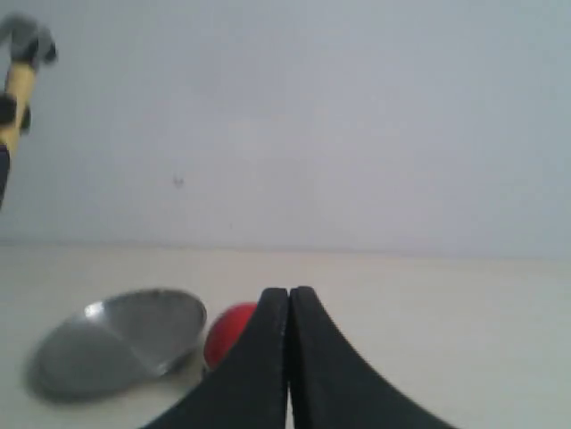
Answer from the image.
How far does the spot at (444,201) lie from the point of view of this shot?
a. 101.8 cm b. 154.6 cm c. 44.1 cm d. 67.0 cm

d.

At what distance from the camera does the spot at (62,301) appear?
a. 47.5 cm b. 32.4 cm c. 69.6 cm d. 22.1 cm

c.

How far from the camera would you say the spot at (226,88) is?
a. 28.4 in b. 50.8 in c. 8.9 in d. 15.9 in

a.

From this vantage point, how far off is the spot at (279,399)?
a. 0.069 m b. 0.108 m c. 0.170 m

a.

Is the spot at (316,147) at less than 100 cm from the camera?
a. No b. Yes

b.

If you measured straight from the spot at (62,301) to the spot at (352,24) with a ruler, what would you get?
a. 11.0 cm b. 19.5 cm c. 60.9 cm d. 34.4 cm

c.

